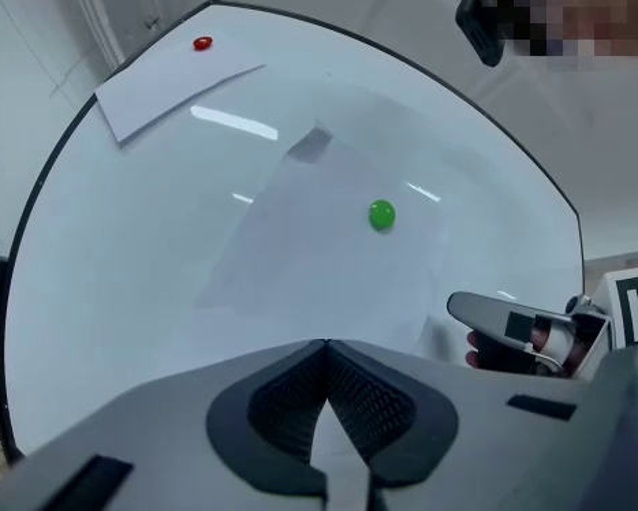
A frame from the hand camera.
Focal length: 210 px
Q1. Of the point at column 492, row 213 and the point at column 234, row 205, which sits deeper in the scene?
A1. the point at column 492, row 213

Q2. What distance separates the paper seen at column 305, row 230 from the camera? Round it. Say it as you would aloud.
A2. nineteen centimetres

Q3. Tell me: the point at column 206, row 130 or the point at column 355, row 73, which is nearer the camera?
A3. the point at column 206, row 130

Q4. is the green magnet seen at column 381, row 216 further away than 9 centimetres from cam
A4. yes

Q5. How far off is the point at column 436, row 56 from whoever took this picture? Round it. Say it as you would aloud.
A5. eighty-six centimetres

Q6. From where this photo was taken, how far away is the point at column 424, row 338? Round it. Say it as you would aloud.
A6. twenty centimetres

Q7. Depth estimate for the point at column 477, row 325, please. Round it. Say it as you would aloud.
A7. thirteen centimetres

